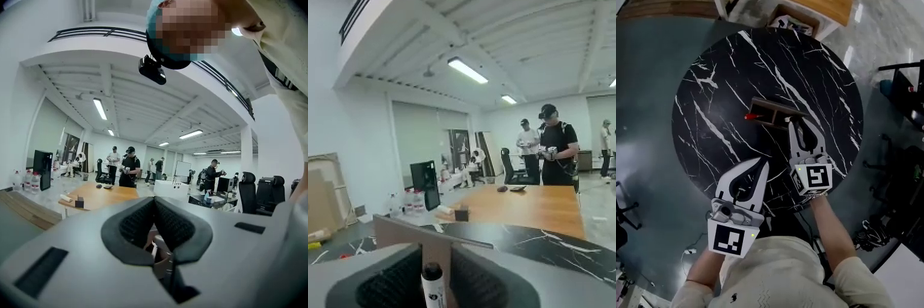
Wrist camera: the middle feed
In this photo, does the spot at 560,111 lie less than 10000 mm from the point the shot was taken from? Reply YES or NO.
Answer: YES
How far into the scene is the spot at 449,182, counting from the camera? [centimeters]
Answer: around 452.4 cm
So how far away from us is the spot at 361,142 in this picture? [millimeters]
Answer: around 2721 mm
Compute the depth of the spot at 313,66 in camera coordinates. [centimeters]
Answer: around 187.5 cm
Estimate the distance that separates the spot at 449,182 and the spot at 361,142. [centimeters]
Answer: around 266.4 cm
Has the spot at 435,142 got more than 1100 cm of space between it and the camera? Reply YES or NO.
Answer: NO
